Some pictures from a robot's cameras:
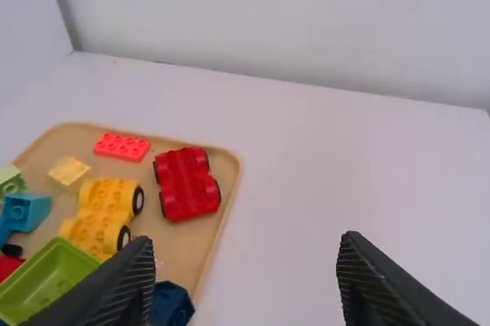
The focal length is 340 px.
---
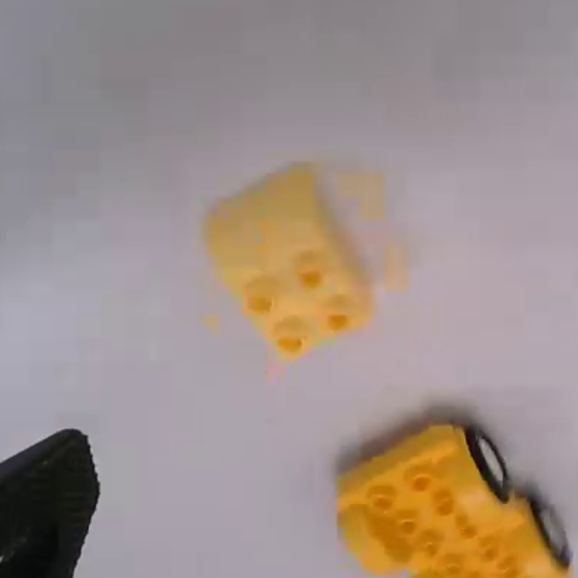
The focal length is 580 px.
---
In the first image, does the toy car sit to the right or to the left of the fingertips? left
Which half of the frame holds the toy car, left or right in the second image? right
